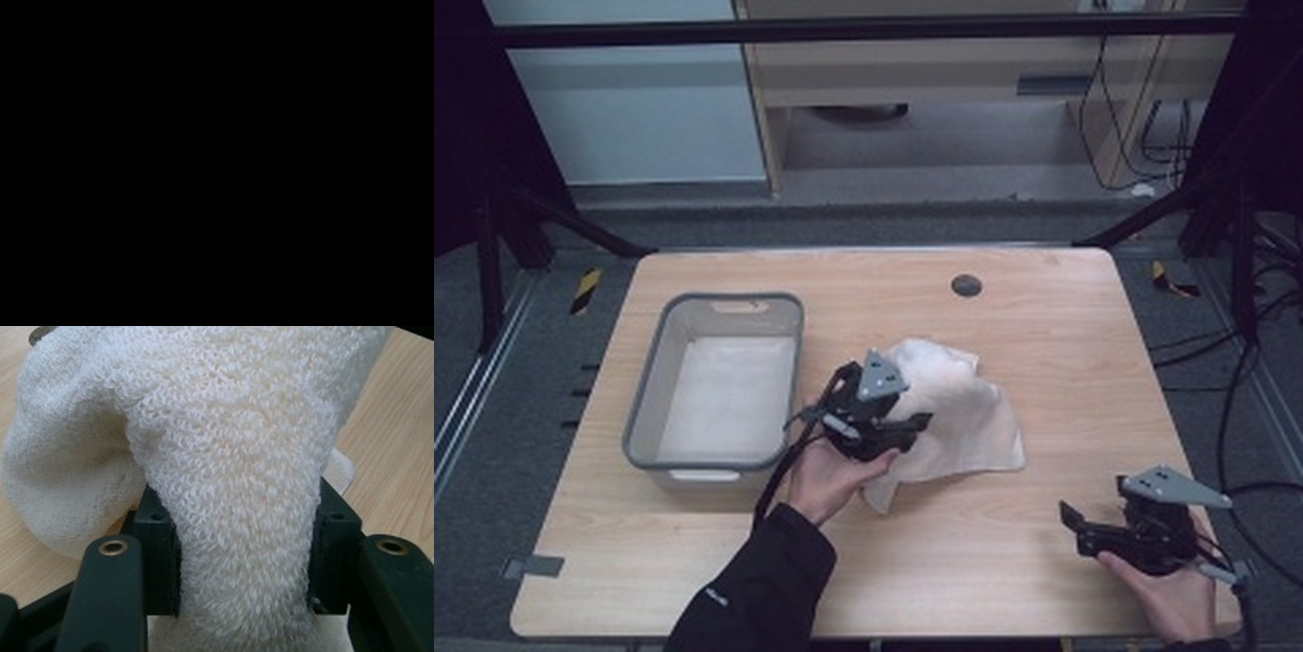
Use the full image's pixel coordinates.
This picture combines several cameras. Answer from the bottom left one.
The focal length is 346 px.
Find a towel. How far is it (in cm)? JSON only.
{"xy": [218, 441], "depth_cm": 7.6}
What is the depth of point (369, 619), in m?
0.068
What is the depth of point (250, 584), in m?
0.073
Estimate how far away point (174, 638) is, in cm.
7.9
